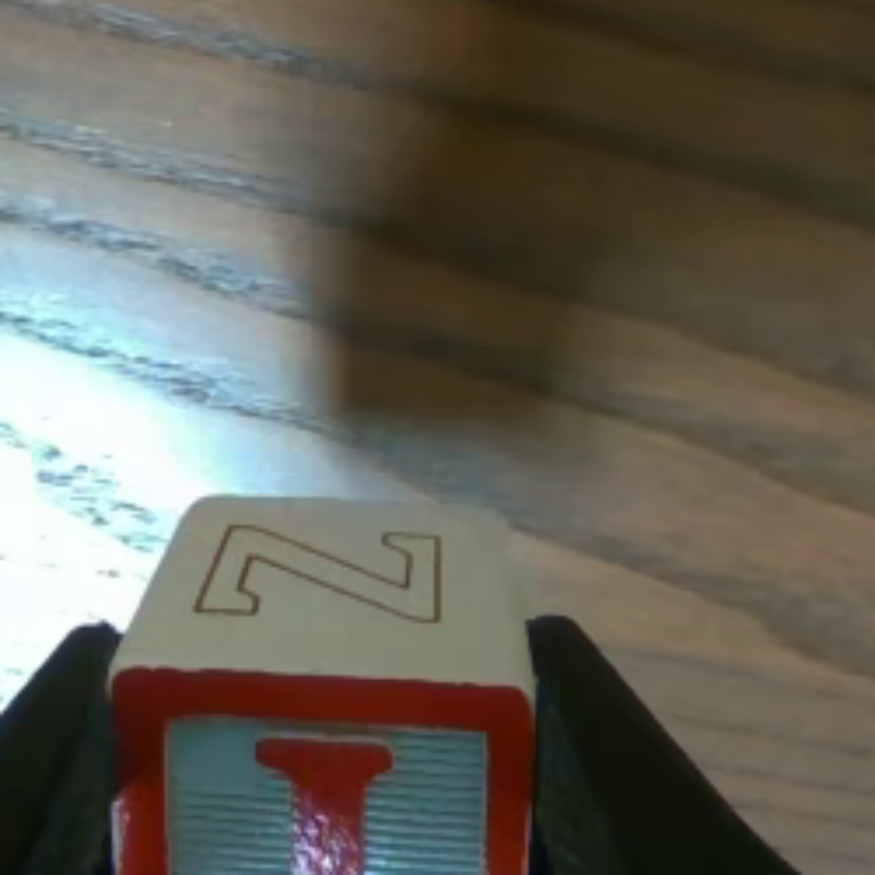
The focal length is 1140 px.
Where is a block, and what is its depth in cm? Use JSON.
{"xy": [323, 680], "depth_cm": 7.7}
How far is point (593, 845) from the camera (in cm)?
6.7
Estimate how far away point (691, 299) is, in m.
0.127
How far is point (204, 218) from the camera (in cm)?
12.9
